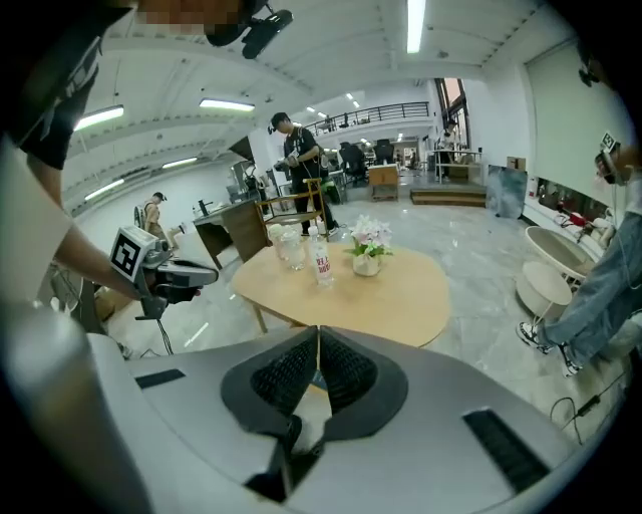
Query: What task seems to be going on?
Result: Possibly recording handheld gripper demonstrations
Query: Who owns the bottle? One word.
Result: Unknown; the photo can't show it.
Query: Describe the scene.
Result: A large, bright indoor workspace with a shiny tiled floor, ceiling lights and several people, some holding handheld devices. In front of the gripper is a light wooden table with a clear bottle, glass-like containers and a small pot of pink and white flowers. Desks, chairs and a raised area with a railing are in the background.
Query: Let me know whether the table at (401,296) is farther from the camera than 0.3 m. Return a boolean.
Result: True
